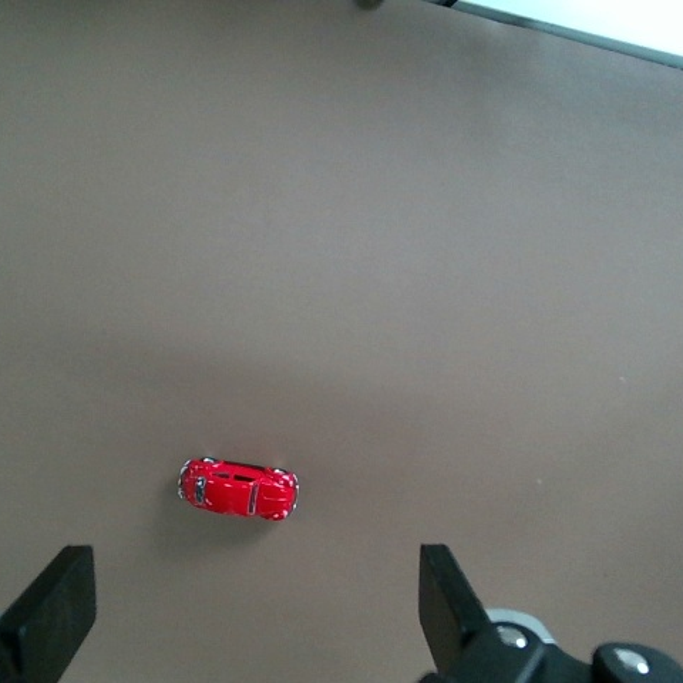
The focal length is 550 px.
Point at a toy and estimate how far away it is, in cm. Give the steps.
Location: (241, 487)
Edge pixels: (180, 480), (295, 498)
Size in the image = sqrt((295 - 180)**2 + (498 - 480)**2) = 116 px
True size ~ 10.9 cm
Depth = focal length * true size / size in the image = 550 * 10.9 / 116 = 51.7 cm
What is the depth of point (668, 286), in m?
0.512
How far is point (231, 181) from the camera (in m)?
0.505
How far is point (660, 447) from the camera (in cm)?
52.7
